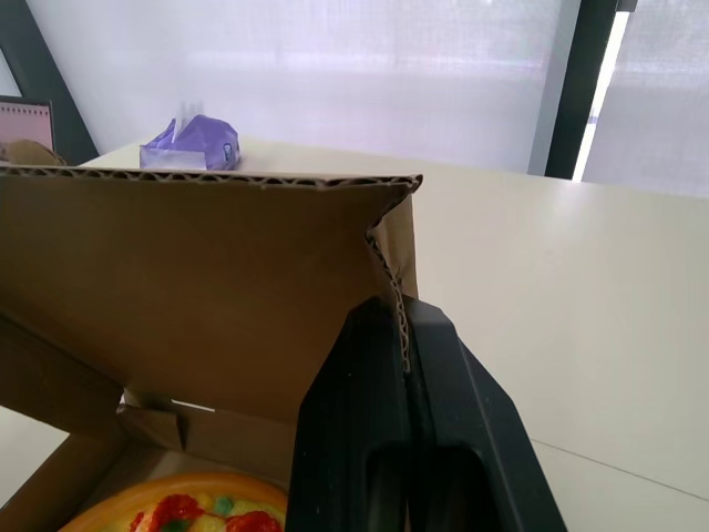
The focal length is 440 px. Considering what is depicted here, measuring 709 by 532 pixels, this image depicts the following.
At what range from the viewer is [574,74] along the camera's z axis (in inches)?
26.09

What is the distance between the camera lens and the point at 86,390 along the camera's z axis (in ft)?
0.783

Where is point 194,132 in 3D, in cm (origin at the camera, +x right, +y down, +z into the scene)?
(-23.5, -19.4, 62.6)

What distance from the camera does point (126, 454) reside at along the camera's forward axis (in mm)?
279

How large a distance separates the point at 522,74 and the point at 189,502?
76.8cm

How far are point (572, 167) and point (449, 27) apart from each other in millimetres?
319

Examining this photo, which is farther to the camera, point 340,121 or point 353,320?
point 340,121

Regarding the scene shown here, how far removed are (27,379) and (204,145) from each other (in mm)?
472

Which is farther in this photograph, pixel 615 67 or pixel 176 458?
pixel 615 67

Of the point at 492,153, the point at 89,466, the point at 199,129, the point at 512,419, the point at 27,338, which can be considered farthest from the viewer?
the point at 492,153

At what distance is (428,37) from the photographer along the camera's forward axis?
29.79 inches

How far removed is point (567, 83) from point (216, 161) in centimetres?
55.4

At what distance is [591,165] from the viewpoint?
774 mm

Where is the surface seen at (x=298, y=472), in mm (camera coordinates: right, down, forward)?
(-8, 28, 58)

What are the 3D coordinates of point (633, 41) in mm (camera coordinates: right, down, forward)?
(417, -339, 649)

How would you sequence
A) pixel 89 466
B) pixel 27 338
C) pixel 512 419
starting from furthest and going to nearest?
pixel 89 466 → pixel 27 338 → pixel 512 419

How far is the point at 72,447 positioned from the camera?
0.249m

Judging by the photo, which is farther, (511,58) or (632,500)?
(511,58)

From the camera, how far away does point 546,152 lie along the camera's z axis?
0.769 m

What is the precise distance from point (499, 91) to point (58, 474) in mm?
791

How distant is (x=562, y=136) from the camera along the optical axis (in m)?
0.721

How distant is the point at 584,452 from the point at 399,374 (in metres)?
0.257

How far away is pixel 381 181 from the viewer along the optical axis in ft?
0.232
